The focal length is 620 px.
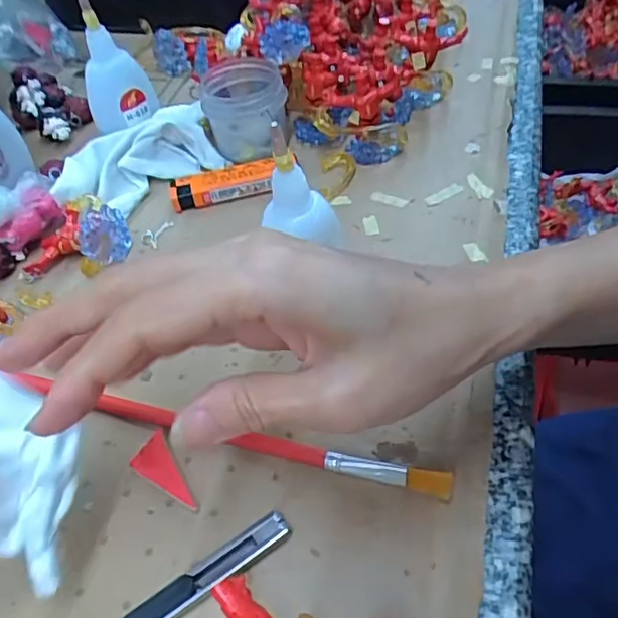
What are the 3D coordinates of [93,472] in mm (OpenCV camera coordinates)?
(-93, 71, 267)

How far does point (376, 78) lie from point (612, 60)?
1.902ft

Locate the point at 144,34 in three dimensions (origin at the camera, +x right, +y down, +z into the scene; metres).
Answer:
(-0.152, -0.254, 0.573)

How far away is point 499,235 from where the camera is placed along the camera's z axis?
34.4 cm

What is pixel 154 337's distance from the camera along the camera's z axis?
0.180 meters

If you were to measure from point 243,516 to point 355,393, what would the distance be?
0.095 meters

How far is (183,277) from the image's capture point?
0.615ft

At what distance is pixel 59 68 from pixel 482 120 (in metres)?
0.371

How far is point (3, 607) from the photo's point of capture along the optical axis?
9.17 inches

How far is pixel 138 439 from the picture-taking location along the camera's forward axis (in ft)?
0.912

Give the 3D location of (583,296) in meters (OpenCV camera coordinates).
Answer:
(0.099, -0.005, 0.223)

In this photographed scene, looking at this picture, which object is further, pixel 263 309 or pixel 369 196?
pixel 369 196

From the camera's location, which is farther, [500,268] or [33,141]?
[33,141]

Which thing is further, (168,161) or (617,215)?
(617,215)

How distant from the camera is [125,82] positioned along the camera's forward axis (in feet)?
1.362

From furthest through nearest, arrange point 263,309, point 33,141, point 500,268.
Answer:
point 33,141 → point 500,268 → point 263,309

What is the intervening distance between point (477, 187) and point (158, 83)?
0.968ft

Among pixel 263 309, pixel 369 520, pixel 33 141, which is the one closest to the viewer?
pixel 263 309

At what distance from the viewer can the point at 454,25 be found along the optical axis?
1.602 feet

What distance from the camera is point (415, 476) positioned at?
0.792 ft

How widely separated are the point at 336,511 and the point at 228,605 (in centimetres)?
6.6

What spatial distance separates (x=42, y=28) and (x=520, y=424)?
1.732 ft

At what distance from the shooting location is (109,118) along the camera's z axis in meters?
0.425
